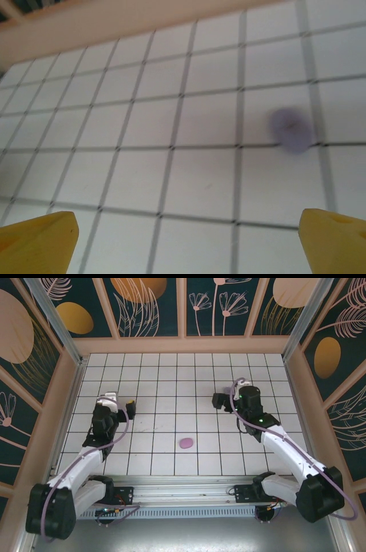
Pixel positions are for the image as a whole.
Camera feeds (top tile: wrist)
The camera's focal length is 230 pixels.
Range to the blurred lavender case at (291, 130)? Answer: Its depth is about 26.5 cm.
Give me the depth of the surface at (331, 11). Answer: 36.6 cm from the camera.
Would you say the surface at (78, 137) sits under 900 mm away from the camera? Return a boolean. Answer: true
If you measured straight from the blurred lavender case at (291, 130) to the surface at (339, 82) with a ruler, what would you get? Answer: Close to 11.2 cm.
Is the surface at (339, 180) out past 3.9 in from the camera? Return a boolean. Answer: true
